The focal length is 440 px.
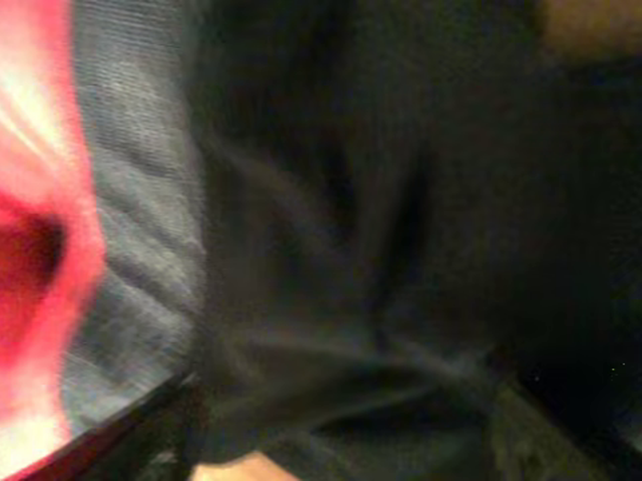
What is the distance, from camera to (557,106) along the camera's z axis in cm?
7.6

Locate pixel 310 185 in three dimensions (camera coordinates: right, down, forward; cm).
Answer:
(-0.2, -1.2, 9.4)

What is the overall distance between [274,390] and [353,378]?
2.1cm

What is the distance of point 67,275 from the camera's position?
130 mm

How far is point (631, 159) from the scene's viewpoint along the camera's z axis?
76mm

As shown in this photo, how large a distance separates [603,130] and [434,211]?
0.034m

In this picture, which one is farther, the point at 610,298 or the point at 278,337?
the point at 278,337

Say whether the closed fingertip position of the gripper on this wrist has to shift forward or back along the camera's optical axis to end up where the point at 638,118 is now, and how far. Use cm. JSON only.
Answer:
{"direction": "back", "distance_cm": 2.0}

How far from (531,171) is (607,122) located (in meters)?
0.015

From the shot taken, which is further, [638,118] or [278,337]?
[278,337]

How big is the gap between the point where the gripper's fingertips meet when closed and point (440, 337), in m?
0.024

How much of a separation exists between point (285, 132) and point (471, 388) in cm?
7.2

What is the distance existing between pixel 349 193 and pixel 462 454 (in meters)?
0.073

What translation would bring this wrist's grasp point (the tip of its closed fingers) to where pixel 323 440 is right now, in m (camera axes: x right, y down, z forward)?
(-0.005, 0.020, 0.023)

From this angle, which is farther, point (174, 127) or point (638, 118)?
point (174, 127)

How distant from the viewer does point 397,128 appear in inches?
3.34

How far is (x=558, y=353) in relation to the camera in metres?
0.090

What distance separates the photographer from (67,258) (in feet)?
0.423

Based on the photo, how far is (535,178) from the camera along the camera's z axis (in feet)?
0.265

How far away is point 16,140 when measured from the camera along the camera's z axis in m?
0.123

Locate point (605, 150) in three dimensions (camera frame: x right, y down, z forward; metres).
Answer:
(0.053, -0.017, 0.077)

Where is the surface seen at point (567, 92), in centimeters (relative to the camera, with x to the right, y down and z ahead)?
(4.5, -2.7, 7.5)

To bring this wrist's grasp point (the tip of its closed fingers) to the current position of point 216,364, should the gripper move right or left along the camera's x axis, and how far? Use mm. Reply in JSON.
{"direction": "left", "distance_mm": 33}

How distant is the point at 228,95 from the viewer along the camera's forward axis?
0.092 meters

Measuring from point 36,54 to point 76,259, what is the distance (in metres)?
0.054
